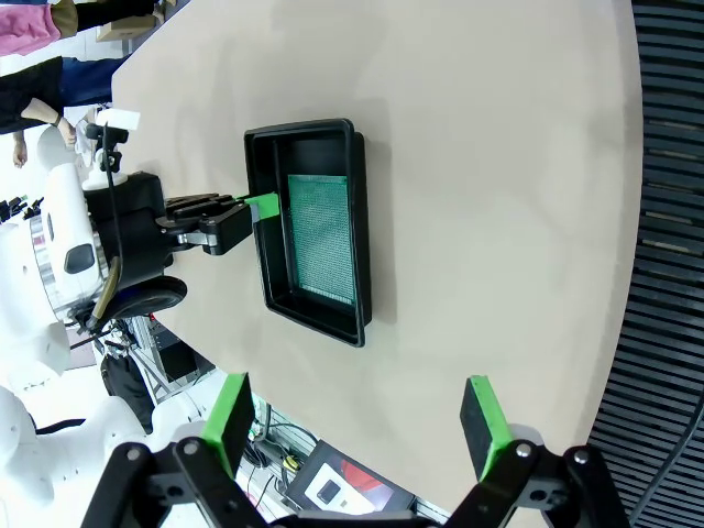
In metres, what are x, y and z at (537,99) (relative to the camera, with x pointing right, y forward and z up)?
(0.110, 0.198, 0.103)

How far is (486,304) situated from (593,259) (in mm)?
86

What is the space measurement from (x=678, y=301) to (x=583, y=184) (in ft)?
0.286

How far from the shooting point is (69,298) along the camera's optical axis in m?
0.233

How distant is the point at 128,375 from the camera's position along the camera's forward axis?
1754mm

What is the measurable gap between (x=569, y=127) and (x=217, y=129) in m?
0.391

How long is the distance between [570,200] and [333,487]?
0.686 metres

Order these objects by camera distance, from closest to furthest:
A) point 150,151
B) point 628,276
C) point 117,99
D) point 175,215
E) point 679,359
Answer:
point 679,359, point 628,276, point 175,215, point 150,151, point 117,99

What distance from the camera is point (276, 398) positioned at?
551 millimetres

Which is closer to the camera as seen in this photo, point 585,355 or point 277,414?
point 585,355

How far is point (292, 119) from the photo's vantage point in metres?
0.345

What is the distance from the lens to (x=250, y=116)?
385 mm

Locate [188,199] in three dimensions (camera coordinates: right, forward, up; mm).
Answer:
(-157, 355, 73)

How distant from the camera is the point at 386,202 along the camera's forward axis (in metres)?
0.303

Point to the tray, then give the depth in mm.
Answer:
[264, 224], 381 mm

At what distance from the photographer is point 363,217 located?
304 millimetres

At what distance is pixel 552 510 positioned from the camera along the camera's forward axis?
85 mm

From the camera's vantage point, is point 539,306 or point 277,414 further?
point 277,414
